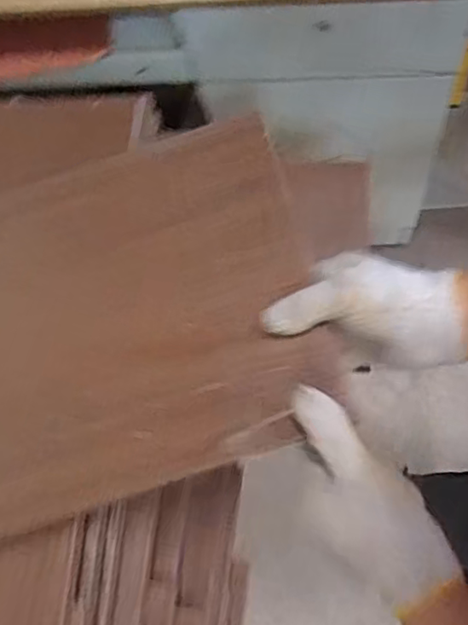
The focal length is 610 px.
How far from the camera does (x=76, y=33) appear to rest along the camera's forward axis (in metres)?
0.838

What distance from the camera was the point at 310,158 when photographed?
43.36 inches

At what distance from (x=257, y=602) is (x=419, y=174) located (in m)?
1.048

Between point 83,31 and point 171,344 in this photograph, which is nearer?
point 171,344

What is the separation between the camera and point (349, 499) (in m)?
0.414

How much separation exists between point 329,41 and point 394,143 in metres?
0.322

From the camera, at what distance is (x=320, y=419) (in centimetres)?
41.6

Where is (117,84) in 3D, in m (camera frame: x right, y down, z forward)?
(-0.183, -0.361, 0.944)

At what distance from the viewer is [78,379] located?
500mm

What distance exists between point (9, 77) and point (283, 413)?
0.744 meters

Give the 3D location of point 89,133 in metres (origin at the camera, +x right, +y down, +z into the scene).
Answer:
(-0.167, -0.211, 0.708)

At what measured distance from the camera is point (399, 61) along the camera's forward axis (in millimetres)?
843

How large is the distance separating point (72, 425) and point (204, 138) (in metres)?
0.260

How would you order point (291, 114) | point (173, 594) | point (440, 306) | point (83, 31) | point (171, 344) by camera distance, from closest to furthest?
point (440, 306) → point (171, 344) → point (173, 594) → point (83, 31) → point (291, 114)

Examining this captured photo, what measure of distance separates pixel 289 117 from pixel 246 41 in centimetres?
20.2

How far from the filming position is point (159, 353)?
485 millimetres

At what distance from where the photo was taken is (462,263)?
5.227 ft

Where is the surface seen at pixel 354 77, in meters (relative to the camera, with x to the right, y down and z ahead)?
(0.184, -0.362, 0.882)

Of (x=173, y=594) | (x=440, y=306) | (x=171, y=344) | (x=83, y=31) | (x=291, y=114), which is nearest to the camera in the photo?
(x=440, y=306)

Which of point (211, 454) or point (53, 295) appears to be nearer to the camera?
point (211, 454)

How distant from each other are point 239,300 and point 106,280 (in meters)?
0.111

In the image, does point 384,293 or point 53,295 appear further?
point 53,295

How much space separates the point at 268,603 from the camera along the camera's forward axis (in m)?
1.401
